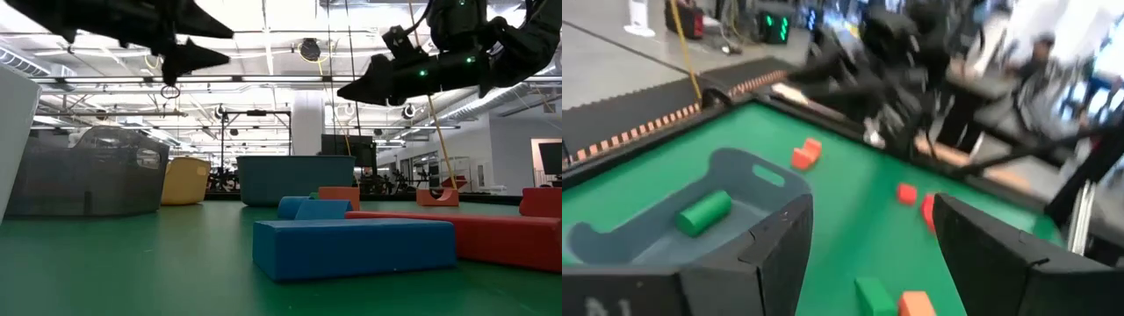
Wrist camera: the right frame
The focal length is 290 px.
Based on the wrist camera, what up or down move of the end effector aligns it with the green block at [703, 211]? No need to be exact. down: 12 cm
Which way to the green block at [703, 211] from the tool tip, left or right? left
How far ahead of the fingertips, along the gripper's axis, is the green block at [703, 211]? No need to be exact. 20 cm
